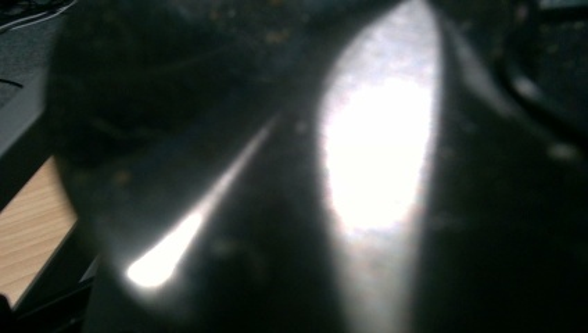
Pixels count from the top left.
Is the spot at pixel 20,14 more than 100 cm from where the picture was taken? (Y/N)

Y

Is the spot at pixel 14,247 more than 100 cm from where the picture was taken? (Y/N)

N

Is the spot at pixel 15,57 more than 400 cm from where the picture was taken? (Y/N)

N

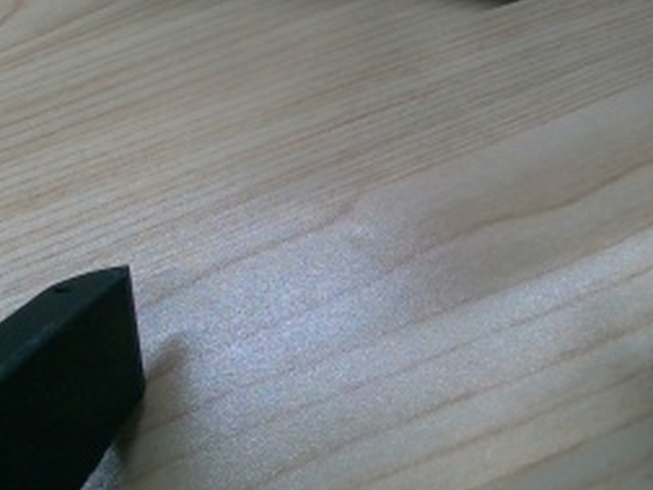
Is the spot at pixel 504,372 more than 7.7 cm from where the picture was taken? (Y/N)

Y

Is the spot at pixel 296,392 more than 19 cm from where the picture was taken? (Y/N)

N

Is the spot at pixel 605,123 more than 33 cm from where the picture was taken? (Y/N)

N

